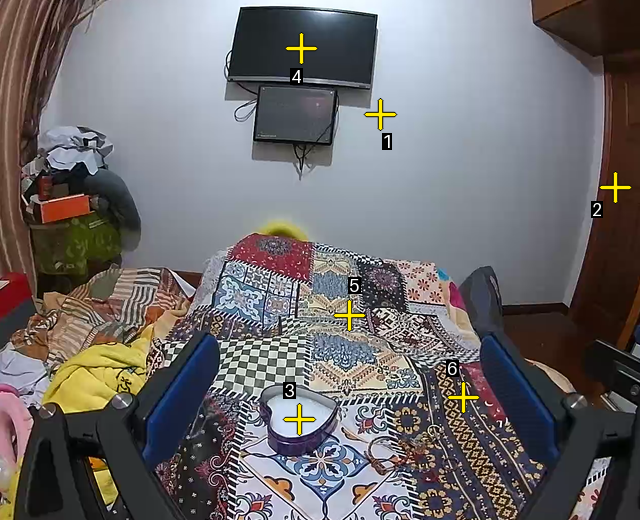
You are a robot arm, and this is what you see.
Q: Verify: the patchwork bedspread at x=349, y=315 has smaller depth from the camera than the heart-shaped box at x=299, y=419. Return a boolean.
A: false
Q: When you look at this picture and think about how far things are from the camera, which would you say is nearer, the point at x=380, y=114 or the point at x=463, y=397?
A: the point at x=463, y=397
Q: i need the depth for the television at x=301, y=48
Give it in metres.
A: about 1.31 m
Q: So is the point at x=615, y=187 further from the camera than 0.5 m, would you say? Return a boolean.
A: true
